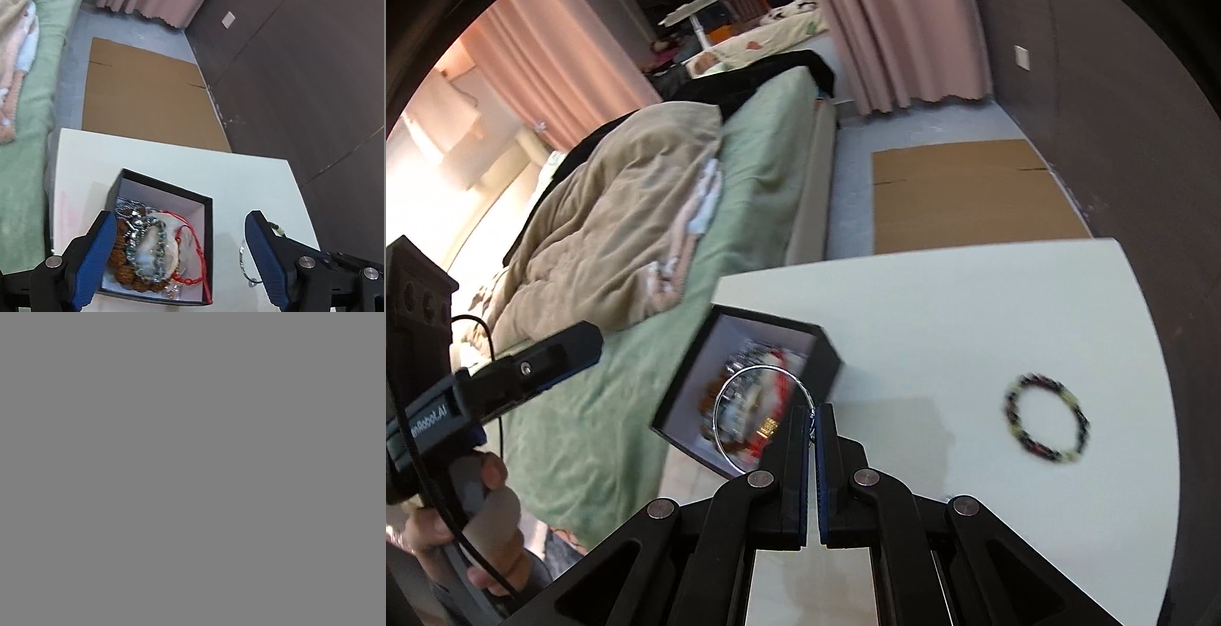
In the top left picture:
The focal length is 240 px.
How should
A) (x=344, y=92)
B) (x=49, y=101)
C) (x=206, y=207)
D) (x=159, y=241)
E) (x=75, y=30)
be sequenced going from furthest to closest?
(x=75, y=30) > (x=344, y=92) > (x=49, y=101) > (x=206, y=207) > (x=159, y=241)

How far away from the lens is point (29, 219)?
19.7 centimetres

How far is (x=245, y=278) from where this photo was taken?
290 mm

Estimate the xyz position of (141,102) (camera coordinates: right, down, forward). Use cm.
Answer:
(-22.7, -23.9, 102.5)

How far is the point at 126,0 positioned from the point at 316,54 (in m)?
1.224

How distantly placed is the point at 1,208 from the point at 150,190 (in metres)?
0.165

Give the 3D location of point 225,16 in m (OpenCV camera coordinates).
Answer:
(0.217, -0.847, 1.267)

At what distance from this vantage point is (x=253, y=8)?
106.8cm

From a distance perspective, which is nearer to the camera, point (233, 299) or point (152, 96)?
point (233, 299)

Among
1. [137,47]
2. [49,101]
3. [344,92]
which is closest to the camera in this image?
[49,101]

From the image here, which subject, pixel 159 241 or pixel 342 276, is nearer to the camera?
pixel 342 276

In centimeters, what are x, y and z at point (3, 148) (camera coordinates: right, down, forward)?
(-21.6, -0.7, 21.0)

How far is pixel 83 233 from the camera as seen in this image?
0.218 m

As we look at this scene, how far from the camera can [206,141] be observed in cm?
109.5

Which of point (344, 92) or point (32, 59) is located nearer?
point (32, 59)

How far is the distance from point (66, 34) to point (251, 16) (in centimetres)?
101.7

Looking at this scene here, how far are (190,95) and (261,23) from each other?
54.1 cm

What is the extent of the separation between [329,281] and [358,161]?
0.754 metres

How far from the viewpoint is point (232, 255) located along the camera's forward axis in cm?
30.0

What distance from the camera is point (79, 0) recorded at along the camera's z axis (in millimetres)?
548

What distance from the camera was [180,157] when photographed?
0.348 m

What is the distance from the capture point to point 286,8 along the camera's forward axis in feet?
2.909

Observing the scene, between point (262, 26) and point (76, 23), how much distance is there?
1038mm
